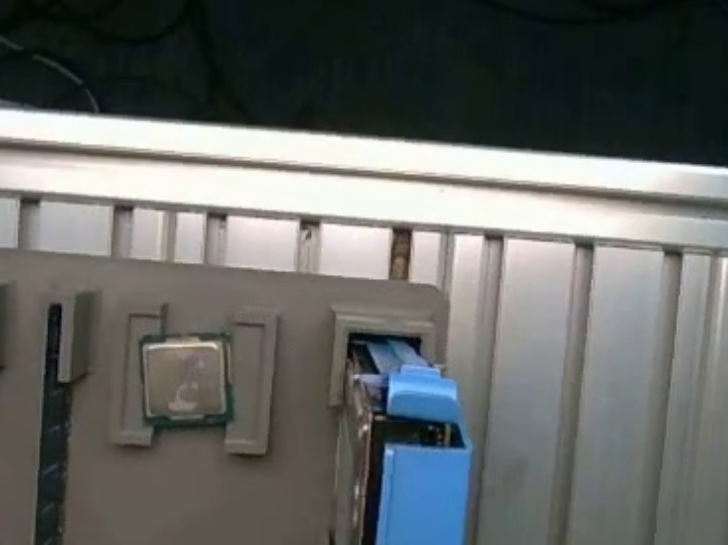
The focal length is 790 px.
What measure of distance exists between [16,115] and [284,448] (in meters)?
0.181

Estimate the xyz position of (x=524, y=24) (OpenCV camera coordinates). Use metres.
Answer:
(0.235, -0.362, 1.149)

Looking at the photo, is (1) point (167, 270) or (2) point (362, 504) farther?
(1) point (167, 270)

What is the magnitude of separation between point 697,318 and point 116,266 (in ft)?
0.827

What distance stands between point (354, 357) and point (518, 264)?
9.5 cm

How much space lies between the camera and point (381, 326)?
30.6cm

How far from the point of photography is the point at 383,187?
1.112 feet

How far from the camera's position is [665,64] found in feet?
3.800

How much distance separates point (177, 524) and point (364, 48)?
36.30 inches

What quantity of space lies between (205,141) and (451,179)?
0.348 feet

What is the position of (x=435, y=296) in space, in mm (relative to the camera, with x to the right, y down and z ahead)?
(30, 10, 333)

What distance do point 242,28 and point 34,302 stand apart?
35.09 inches

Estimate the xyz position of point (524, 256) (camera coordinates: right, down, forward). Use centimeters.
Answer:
(7.0, -0.7, 34.1)

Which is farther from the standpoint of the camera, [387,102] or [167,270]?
[387,102]

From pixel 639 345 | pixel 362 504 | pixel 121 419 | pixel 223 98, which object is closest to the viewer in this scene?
pixel 362 504

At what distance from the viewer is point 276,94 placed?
3.743 feet

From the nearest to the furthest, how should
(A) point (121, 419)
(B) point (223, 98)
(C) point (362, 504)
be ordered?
(C) point (362, 504) < (A) point (121, 419) < (B) point (223, 98)

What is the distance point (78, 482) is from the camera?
331mm

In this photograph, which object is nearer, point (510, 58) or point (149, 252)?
point (149, 252)

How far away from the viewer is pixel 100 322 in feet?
1.067

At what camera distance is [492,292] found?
342 mm

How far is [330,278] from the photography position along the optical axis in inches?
13.14

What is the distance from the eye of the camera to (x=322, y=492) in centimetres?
33.2
